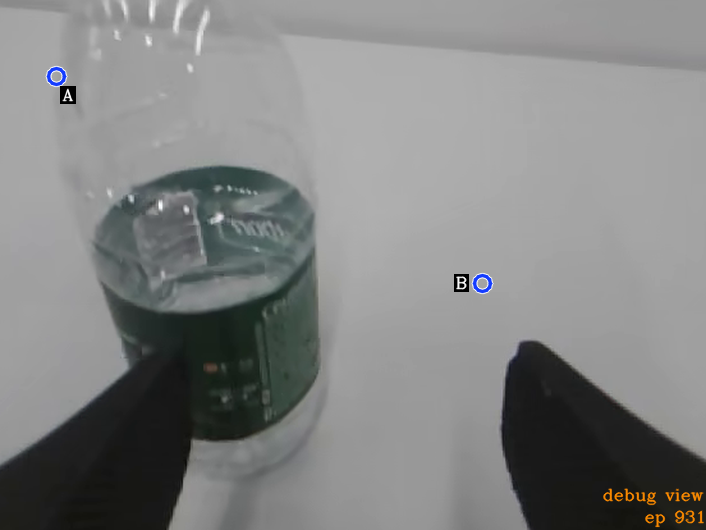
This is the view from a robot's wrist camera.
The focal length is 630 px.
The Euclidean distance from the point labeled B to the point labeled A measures 29 cm.
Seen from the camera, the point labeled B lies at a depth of 25 cm.
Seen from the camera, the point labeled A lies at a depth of 38 cm.
